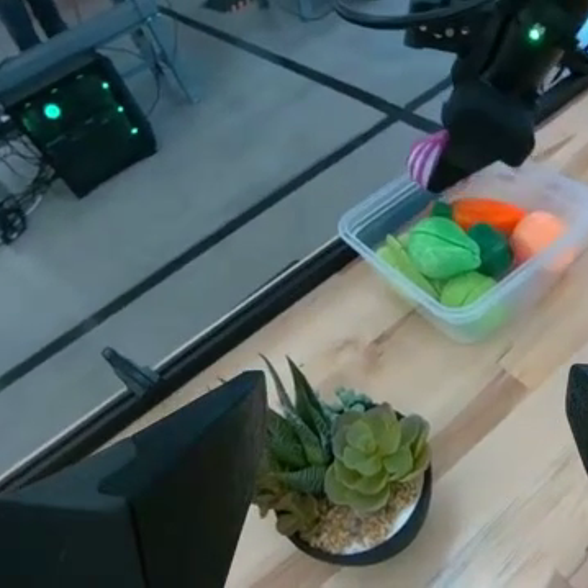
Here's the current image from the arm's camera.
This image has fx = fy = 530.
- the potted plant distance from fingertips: 22cm
